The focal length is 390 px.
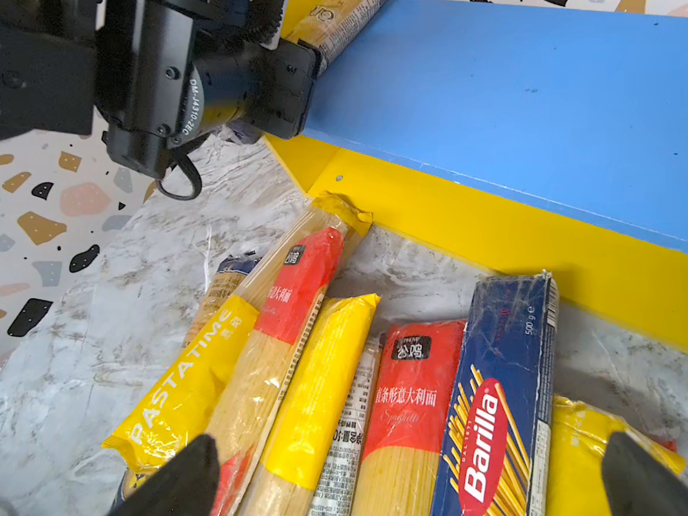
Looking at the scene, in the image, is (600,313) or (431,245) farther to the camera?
(431,245)

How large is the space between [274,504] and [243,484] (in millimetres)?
28

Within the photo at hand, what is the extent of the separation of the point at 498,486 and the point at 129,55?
0.973ft

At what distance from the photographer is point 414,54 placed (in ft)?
1.195

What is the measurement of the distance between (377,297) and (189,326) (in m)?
0.268

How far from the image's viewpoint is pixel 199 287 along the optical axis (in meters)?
0.536

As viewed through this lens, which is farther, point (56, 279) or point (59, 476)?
point (56, 279)

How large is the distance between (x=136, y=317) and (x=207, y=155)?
25.8 centimetres

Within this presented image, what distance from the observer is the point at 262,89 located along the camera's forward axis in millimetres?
285

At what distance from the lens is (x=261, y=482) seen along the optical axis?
33.2 centimetres

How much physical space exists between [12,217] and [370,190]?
19.73 inches

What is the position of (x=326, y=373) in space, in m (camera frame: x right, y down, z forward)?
(-0.011, 0.089, 0.339)

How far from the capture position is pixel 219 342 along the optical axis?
41.0cm

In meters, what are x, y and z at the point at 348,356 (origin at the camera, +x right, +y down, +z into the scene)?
(0.007, 0.077, 0.342)

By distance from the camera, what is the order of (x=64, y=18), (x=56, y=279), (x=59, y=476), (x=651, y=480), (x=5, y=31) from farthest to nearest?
(x=56, y=279), (x=59, y=476), (x=64, y=18), (x=5, y=31), (x=651, y=480)

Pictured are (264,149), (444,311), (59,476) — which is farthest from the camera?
(264,149)

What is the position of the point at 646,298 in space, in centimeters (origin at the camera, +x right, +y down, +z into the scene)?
(26.3, 3.4, 30.3)

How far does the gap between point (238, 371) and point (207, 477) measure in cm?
28.5

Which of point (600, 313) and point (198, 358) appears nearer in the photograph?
point (600, 313)

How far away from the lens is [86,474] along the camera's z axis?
469 millimetres

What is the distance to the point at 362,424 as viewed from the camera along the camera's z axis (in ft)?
1.137

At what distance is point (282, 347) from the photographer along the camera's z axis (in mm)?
357

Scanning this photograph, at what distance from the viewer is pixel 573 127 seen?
0.257 m
